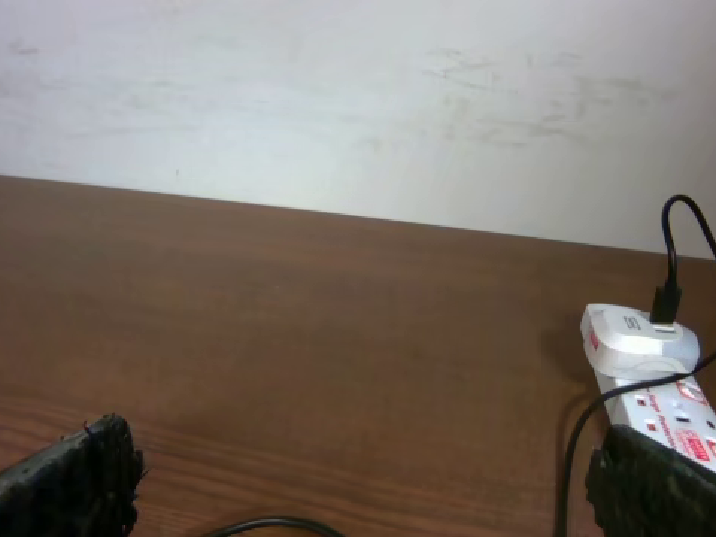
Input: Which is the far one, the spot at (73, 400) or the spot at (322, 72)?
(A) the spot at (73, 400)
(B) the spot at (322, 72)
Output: (B) the spot at (322, 72)
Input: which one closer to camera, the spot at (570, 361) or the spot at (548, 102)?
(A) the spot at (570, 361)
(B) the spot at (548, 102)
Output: (A) the spot at (570, 361)
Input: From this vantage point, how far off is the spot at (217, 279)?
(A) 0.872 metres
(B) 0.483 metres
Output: (B) 0.483 metres
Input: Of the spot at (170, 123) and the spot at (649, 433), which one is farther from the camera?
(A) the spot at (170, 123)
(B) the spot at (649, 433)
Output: (A) the spot at (170, 123)
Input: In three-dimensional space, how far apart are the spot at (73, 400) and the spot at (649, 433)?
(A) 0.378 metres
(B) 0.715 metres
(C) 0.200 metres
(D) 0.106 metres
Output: (A) 0.378 metres
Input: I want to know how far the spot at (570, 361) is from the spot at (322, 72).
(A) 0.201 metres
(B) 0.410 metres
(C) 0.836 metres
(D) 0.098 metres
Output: (B) 0.410 metres
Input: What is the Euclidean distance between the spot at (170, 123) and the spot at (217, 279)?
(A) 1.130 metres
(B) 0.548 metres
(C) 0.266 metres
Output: (C) 0.266 metres
